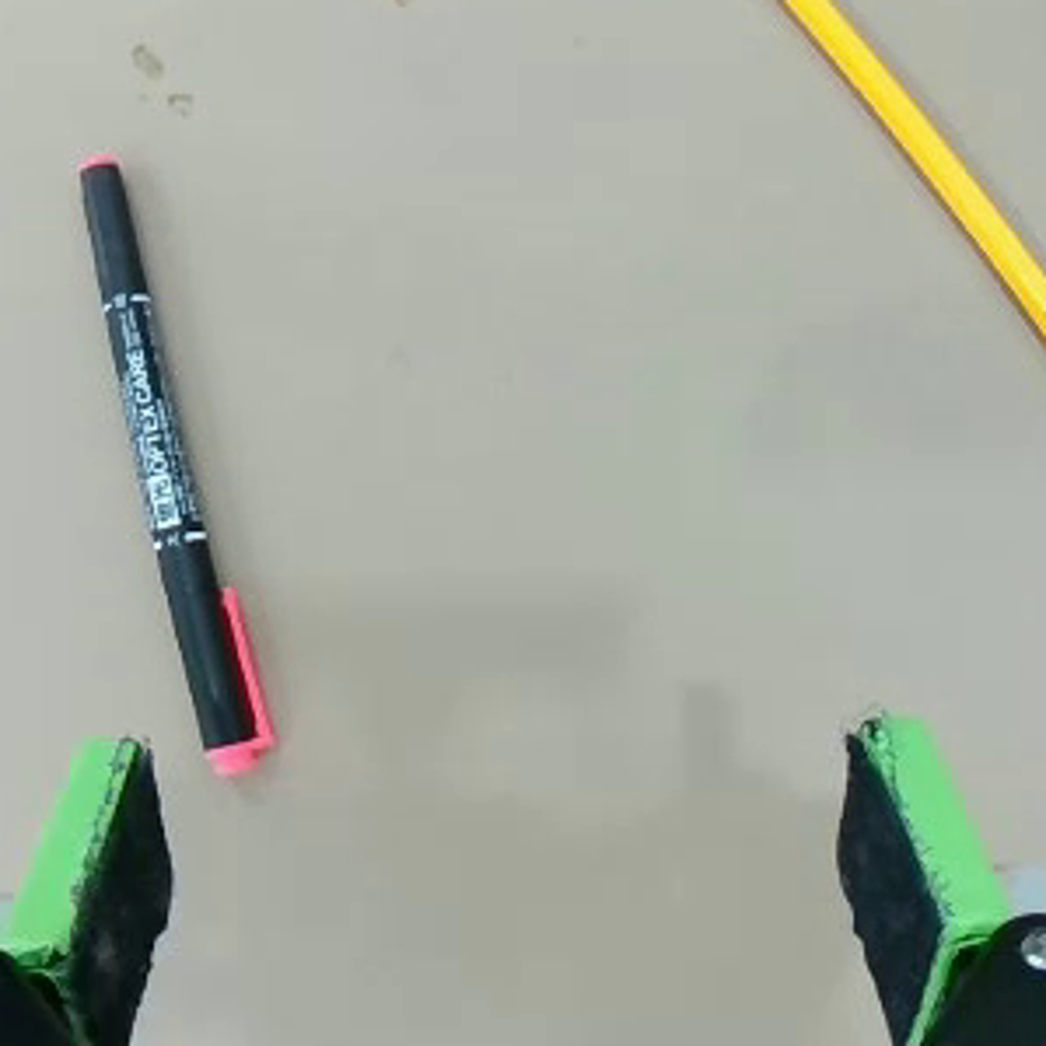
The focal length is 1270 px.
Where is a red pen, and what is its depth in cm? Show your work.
Position in the image: (166, 477)
Edge pixels: (90, 161), (246, 768)
Size in pixels = sqrt((246 - 90)^2 + (768 - 161)^2) = 627 px
Physical size: about 13.2 cm
Distance from the camera = focal length * physical size / size in pixels = 1270 * 13.2 / 627 = 26.7 cm
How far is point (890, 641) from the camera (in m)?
0.24
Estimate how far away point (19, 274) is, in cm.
27.4
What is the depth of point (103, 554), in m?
0.26
